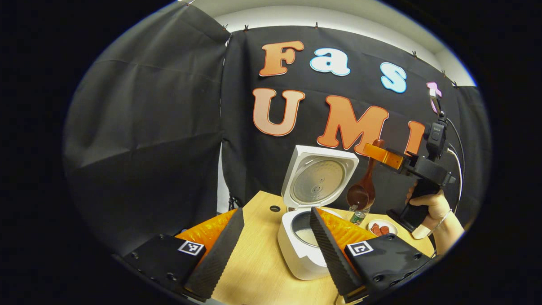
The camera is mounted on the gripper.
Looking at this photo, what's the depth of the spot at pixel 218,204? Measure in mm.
roughly 1091 mm

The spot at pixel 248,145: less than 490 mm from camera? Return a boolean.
false

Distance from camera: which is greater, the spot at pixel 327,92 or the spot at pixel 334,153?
the spot at pixel 327,92

